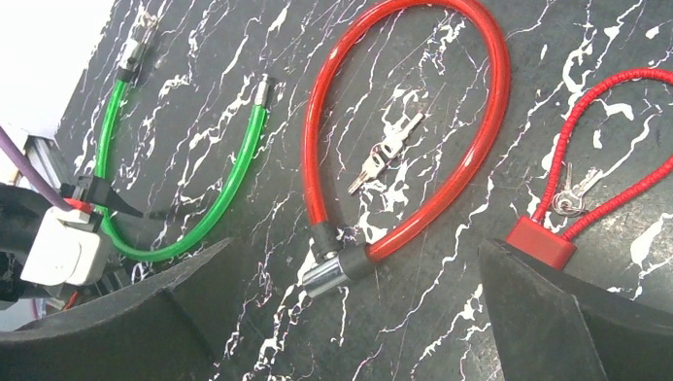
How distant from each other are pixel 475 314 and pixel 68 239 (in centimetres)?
30.7

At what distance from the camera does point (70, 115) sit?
0.70 meters

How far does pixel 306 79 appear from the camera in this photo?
392 mm

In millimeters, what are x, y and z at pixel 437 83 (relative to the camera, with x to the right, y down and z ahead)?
(76, -80, 309)

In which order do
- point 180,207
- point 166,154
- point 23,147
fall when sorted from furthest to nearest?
point 23,147 → point 166,154 → point 180,207

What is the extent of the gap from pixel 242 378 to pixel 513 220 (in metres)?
0.27

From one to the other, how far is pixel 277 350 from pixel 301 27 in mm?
297

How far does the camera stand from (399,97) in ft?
1.07

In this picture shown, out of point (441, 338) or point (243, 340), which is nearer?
point (441, 338)

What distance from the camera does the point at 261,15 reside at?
1.475 feet

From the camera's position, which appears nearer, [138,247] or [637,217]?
[637,217]

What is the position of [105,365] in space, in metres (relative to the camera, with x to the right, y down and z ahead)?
(-0.043, 0.033, 0.081)

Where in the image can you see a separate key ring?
(566, 199)

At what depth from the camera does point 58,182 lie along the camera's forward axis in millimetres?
691

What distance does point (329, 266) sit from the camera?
31.2 centimetres

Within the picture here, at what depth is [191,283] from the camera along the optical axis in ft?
0.38

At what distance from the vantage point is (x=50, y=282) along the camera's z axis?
333 mm

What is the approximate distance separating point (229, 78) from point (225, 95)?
1.9 cm
